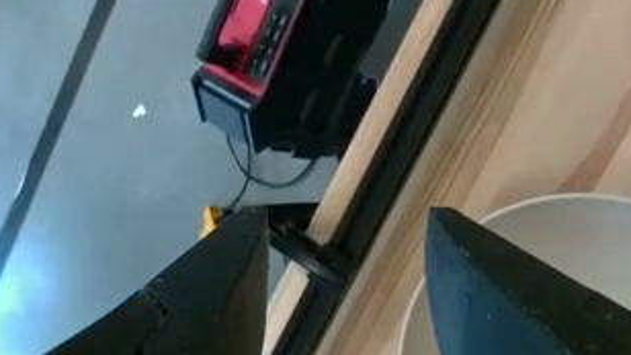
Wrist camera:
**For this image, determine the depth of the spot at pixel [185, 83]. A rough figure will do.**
Approx. 1662 millimeters

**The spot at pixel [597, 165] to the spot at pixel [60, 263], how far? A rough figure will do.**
Approx. 1768 millimeters

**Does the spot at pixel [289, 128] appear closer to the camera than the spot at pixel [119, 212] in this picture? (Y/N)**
Y

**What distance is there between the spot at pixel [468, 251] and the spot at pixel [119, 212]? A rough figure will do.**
Approx. 1761 millimeters

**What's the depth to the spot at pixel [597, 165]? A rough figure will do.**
Approx. 361 millimeters

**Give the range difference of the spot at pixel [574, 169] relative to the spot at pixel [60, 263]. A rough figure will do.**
Approx. -1510 millimeters

